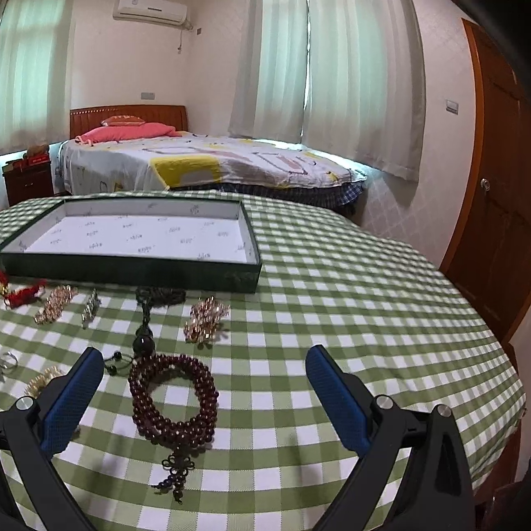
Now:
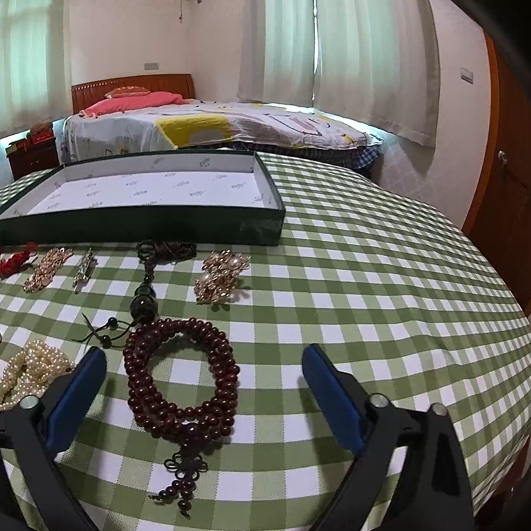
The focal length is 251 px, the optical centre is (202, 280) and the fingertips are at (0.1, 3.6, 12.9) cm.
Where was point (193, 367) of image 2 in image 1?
[183, 392]
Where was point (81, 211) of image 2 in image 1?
[86, 256]
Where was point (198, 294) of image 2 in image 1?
[187, 335]
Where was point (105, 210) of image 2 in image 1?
[107, 257]
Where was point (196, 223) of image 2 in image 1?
[186, 274]
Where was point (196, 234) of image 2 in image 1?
[186, 282]
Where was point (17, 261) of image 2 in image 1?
[27, 294]
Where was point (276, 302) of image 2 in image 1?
[250, 342]
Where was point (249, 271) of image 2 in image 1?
[228, 316]
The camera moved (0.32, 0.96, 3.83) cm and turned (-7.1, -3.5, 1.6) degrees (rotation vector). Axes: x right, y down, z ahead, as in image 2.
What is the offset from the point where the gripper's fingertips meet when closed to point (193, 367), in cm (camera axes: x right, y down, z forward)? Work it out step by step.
In image 1: (183, 392)
Lens distortion: too large to triangulate
Depth ≈ 12.2 cm
Right of the camera ≈ -0.4 cm
Down from the camera ≈ 4.4 cm
From the fingertips = (right, down, depth) - fingertips = (-0.4, 4.4, 12.2) - (0.1, 3.6, 12.9) = (-0.5, 0.8, -0.7) cm
Between the fingers? yes
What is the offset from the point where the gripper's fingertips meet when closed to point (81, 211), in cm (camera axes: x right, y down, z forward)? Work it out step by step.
In image 1: (86, 256)
Lens distortion: too large to triangulate
Depth ≈ 18.6 cm
Right of the camera ≈ -10.1 cm
Down from the camera ≈ -5.8 cm
From the fingertips = (right, down, depth) - fingertips = (-10.1, -5.8, 18.6) - (0.1, 3.6, 12.9) = (-10.2, -9.4, 5.7) cm
Between the fingers? no
